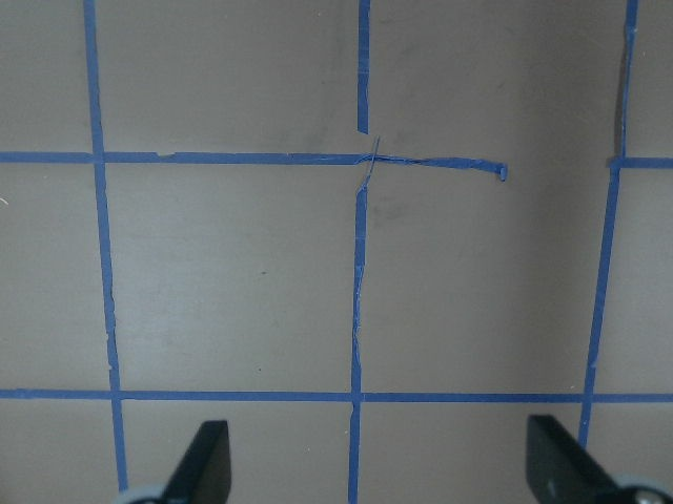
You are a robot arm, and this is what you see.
distance from camera to the spot at (337, 170)? [mm] 455 millimeters
What's the as-the-crow-flies distance from the spot at (615, 272) to the spot at (298, 479)? [mm] 386 millimeters
Which one's further back, the spot at (577, 475) or the spot at (495, 218)? the spot at (495, 218)
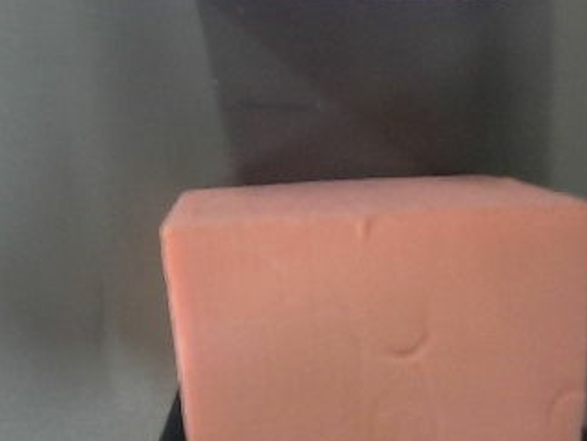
distance from camera to the spot at (320, 141)? [mm] 177 millimeters
What's the as-the-crow-flies distance from the spot at (105, 163) to the spot at (161, 200)? [mm] 13 millimeters
Which one's further back, the spot at (105, 163) or the spot at (322, 416)? the spot at (105, 163)
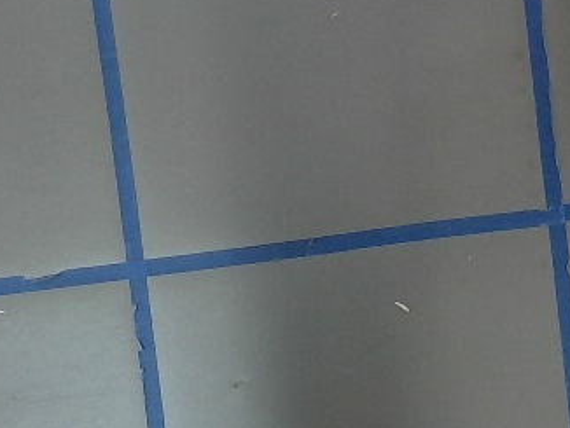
distance from camera to the spot at (511, 123)? [mm] 468 millimeters
What's the as-the-crow-flies distance from the spot at (165, 100) to the spot at (144, 20)? [mm] 47 millimeters
